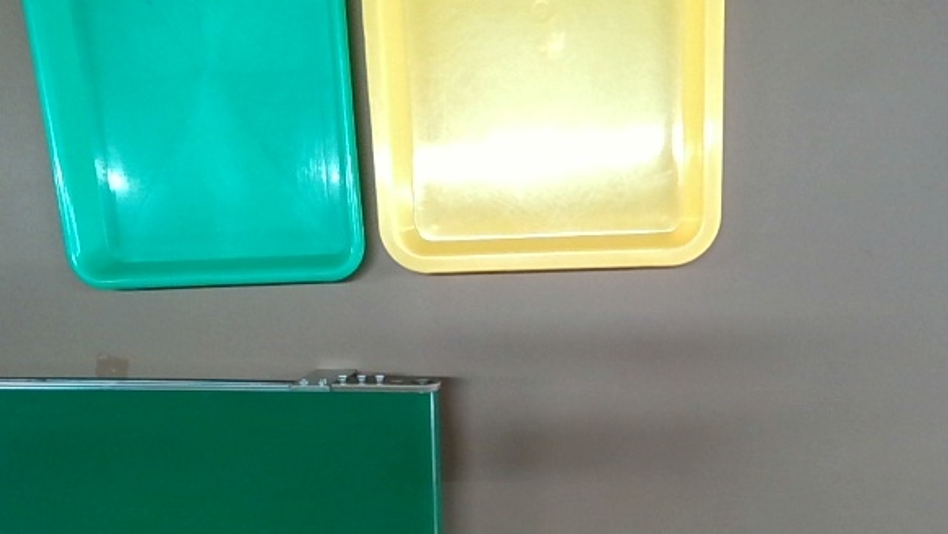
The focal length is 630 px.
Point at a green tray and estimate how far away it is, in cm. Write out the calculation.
Location: (193, 79)
Edge pixels: (46, 126), (351, 113)
Size in pixels = sqrt((351 - 46)**2 + (126 - 113)**2) = 305 px
Real size ~ 24.7 cm
Distance from the camera = focal length * real size / size in pixels = 630 * 24.7 / 305 = 51.0 cm
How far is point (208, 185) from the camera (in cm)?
52.4
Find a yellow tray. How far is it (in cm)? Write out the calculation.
Location: (545, 92)
Edge pixels: (372, 116), (722, 116)
Size in pixels = 722 - 372 = 350 px
Real size ~ 26.4 cm
Distance from the camera = focal length * real size / size in pixels = 630 * 26.4 / 350 = 47.5 cm
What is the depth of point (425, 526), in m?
0.497
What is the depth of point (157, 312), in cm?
54.8
